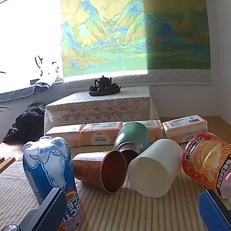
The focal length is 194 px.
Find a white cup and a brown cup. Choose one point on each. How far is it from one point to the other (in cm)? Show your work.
White cup: pixel (154, 168), depth ≈ 28.6 cm
Brown cup: pixel (101, 170), depth ≈ 29.6 cm
Difference across the image ≈ 8.0 cm
Depth difference = 29.6 - 28.6 = 1.0 cm
Distance = √(difference across the image² + depth difference²) = √(8.0² + 1.0²) = 8.1 cm
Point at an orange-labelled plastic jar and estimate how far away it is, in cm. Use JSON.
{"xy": [218, 167], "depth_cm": 25.6}
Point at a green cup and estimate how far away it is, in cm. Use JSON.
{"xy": [133, 137], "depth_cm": 38.3}
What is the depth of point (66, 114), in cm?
122.5
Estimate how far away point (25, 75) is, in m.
2.416
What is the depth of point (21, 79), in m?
2.428
